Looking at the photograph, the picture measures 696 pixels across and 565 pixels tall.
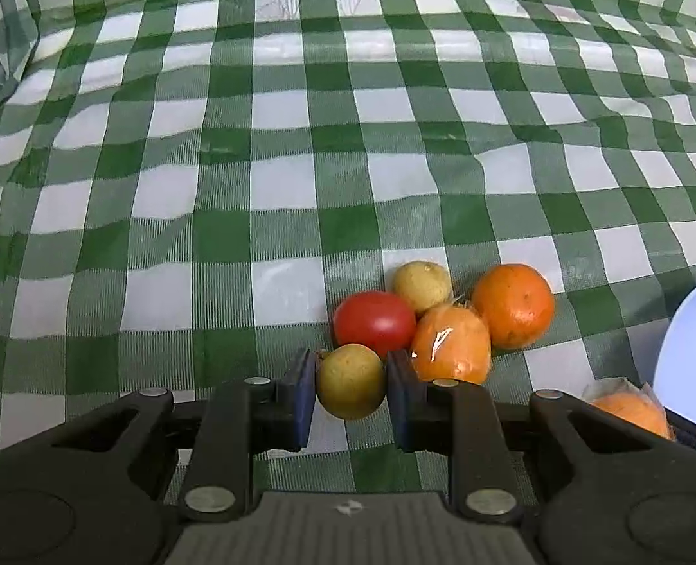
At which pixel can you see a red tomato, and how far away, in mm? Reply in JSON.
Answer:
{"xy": [373, 321], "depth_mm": 189}

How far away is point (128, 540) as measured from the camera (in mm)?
50

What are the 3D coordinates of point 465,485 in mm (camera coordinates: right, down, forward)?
(17, 31, 66)

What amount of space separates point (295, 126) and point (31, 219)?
15.5cm

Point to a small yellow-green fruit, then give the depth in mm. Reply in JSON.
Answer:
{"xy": [351, 380], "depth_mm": 137}

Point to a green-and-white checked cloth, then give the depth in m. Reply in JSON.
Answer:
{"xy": [303, 138], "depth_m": 0.250}

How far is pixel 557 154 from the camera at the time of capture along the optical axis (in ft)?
0.843

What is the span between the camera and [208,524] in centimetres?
5.7

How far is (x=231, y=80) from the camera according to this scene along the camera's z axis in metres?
0.268

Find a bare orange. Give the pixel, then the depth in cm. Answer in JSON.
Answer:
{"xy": [515, 305], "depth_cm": 19.5}

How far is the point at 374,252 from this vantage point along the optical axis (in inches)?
8.76

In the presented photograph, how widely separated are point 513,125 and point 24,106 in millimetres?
324

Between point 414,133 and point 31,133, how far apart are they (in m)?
0.237

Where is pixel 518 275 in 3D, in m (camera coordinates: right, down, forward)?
(0.074, -0.002, 0.200)

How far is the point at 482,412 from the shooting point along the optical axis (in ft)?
0.292

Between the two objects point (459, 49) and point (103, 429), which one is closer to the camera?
point (103, 429)

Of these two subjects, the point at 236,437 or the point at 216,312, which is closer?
the point at 236,437

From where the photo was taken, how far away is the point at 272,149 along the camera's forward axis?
24.4 cm

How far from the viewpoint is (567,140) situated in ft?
0.865

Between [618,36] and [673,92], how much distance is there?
68mm

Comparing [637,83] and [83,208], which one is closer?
[83,208]
